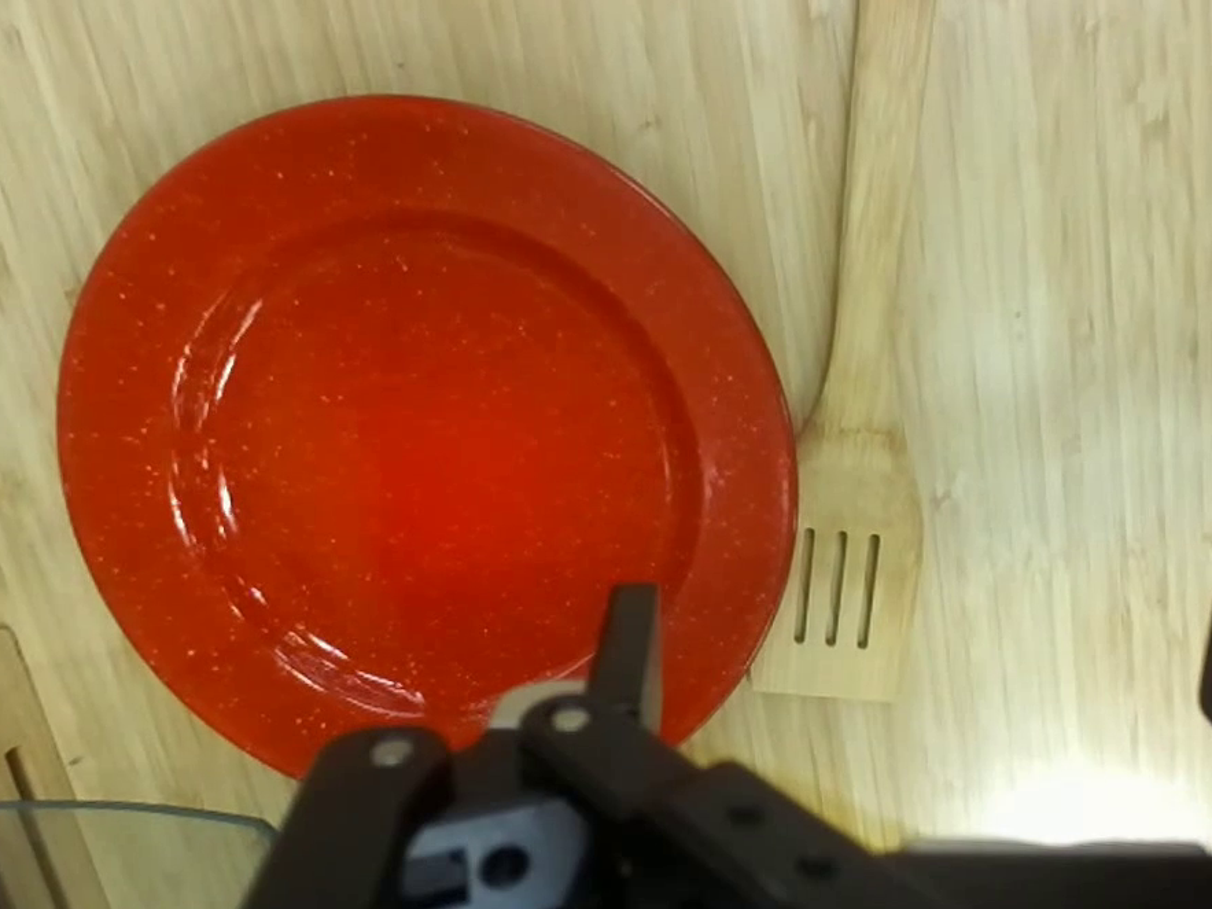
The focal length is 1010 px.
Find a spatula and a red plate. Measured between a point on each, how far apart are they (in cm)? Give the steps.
Spatula: pixel (858, 400), depth: about 35.1 cm
Red plate: pixel (424, 424), depth: about 36.6 cm
Offset in the image plane: about 15.6 cm
Depth offset = 36.6 - 35.1 = 1.5 cm
Distance = sqrt(offset in the image plane^2 + depth offset^2) = sqrt(15.6^2 + 1.5^2) = 15.7 cm
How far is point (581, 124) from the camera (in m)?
0.33
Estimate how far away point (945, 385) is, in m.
0.35
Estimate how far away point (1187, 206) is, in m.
0.33
